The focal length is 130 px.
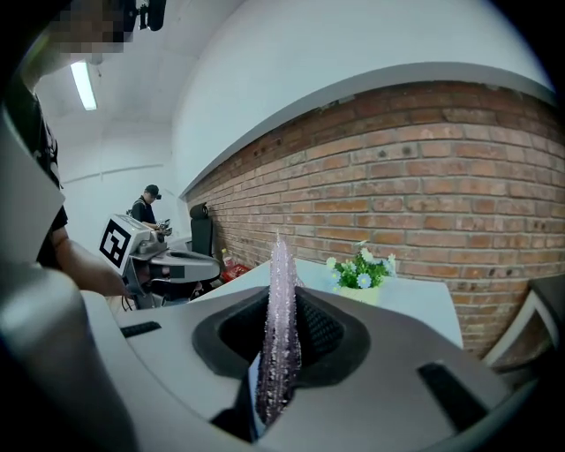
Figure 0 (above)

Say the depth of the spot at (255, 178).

31.2 inches.

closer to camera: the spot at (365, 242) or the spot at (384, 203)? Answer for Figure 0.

The spot at (384, 203).

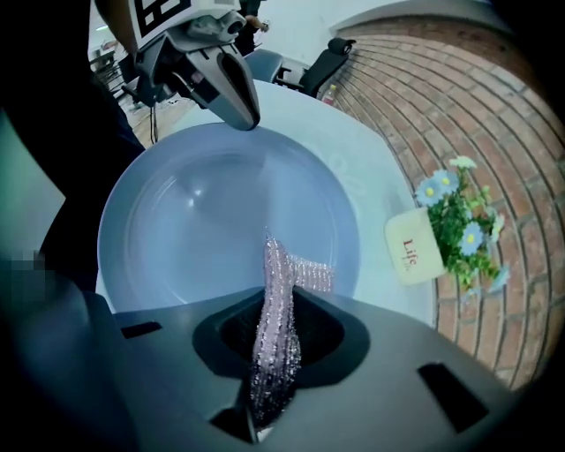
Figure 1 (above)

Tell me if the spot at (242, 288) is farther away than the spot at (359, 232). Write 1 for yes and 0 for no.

0

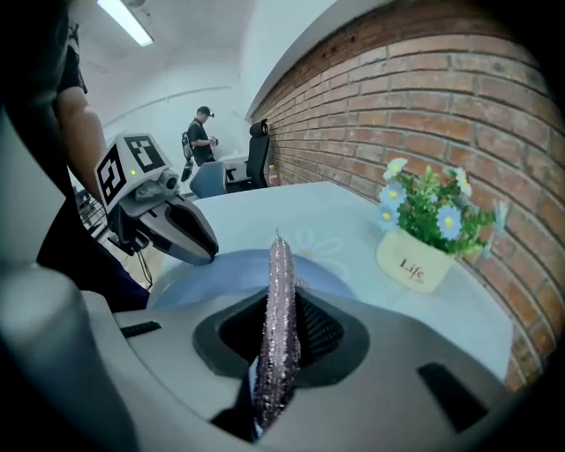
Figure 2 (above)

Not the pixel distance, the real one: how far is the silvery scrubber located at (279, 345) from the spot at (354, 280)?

6.4 inches.

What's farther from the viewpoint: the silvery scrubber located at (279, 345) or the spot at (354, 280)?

The spot at (354, 280).

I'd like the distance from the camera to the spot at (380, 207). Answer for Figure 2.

5.8 inches.

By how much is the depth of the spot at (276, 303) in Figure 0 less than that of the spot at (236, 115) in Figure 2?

79.3 inches.

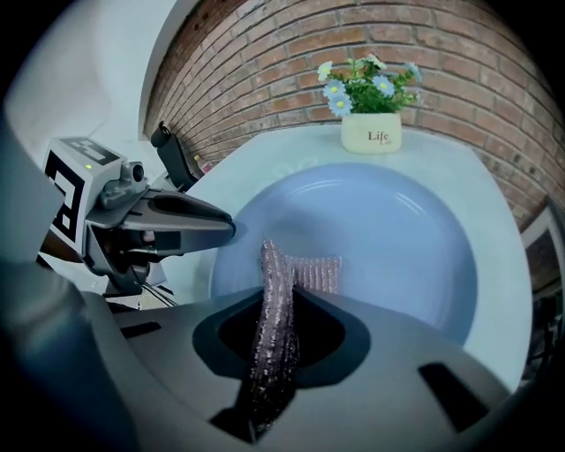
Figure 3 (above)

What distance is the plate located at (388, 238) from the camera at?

4.5 inches.

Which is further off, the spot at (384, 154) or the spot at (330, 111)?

The spot at (330, 111).

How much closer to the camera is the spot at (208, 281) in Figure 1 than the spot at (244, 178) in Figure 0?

30.2 inches.

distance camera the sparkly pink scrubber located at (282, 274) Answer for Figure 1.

3.9 inches.

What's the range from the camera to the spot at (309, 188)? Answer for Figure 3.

7.1 inches.

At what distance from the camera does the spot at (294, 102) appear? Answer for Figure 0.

14.9 inches.

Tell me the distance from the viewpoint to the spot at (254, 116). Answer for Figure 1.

4.9 inches.

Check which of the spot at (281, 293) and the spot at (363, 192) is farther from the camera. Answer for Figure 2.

The spot at (363, 192).

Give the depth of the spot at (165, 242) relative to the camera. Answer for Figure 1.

3.9 inches.

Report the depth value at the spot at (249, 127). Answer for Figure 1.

5.1 inches.

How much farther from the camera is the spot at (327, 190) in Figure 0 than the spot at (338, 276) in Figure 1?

15.6 inches.

